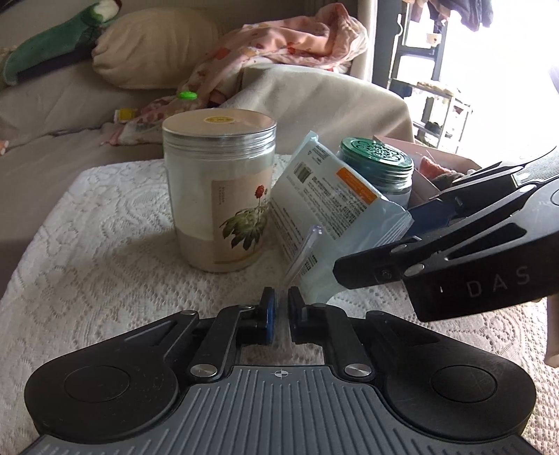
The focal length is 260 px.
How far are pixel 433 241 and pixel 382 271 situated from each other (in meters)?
0.03

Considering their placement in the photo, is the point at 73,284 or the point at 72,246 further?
the point at 72,246

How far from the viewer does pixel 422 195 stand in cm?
21.0

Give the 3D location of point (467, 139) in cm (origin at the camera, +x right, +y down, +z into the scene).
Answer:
(172.7, -84.3, 184.2)

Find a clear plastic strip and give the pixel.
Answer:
[304, 252]

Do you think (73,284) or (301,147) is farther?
(301,147)

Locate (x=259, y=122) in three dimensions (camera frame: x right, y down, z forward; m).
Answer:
(-0.012, -0.067, 0.152)

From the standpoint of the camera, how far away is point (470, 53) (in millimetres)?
1471

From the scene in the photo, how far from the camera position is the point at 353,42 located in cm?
47.0

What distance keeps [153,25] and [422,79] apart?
7.082ft

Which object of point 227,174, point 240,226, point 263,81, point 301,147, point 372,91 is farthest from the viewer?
point 372,91

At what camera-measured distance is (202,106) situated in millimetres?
444

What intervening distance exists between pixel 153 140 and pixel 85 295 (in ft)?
1.70

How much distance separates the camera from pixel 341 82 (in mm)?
321

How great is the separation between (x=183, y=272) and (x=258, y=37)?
1.716ft

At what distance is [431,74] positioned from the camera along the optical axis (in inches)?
78.16

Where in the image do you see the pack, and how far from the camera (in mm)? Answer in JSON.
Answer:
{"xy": [332, 207], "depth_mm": 174}

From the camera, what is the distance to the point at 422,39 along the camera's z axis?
1.92m

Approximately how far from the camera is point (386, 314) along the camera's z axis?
0.09m
